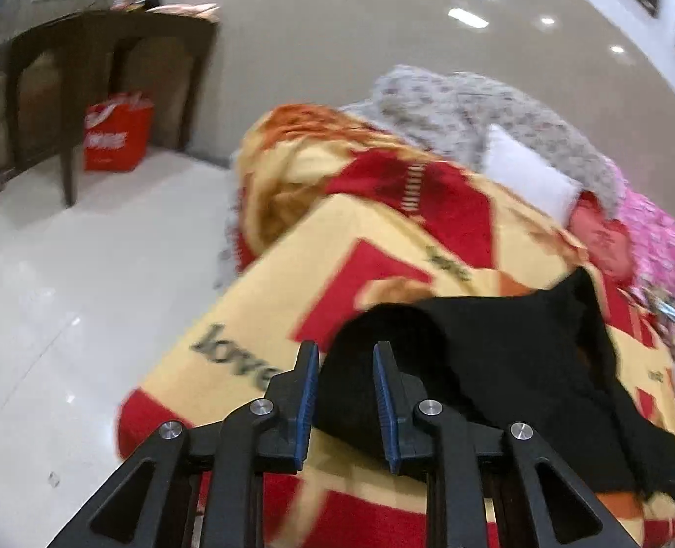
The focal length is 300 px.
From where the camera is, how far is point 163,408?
125 mm

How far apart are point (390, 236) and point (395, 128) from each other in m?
0.77

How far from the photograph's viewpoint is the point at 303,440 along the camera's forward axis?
0.07 meters

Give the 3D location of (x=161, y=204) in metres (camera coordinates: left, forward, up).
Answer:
(0.744, 1.098, 0.296)

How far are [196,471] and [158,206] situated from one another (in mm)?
1287

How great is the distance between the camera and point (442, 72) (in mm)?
1062

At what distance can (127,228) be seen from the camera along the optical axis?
0.94 m

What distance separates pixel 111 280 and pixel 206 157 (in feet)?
3.44

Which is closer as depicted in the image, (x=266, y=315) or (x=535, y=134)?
(x=266, y=315)

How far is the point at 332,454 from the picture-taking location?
0.456 feet

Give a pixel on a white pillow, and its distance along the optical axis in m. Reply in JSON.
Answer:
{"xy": [526, 174], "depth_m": 0.818}

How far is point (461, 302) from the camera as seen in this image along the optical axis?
231mm

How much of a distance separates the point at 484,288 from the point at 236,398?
286 millimetres

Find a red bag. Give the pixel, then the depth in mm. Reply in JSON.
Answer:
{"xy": [116, 133], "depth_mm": 1014}

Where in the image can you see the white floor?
[55,301]

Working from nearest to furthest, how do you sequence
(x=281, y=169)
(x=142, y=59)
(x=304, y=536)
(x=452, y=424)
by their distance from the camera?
(x=452, y=424) < (x=304, y=536) < (x=281, y=169) < (x=142, y=59)

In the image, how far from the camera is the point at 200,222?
110.5 centimetres

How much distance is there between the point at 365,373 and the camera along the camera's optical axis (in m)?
0.16

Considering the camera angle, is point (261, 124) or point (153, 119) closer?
point (261, 124)

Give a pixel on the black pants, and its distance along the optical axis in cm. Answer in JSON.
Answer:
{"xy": [496, 351], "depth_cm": 20.3}

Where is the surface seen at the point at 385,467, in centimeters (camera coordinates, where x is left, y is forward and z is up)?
(-2.6, 14.0, -10.6)

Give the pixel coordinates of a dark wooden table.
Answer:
(103, 46)
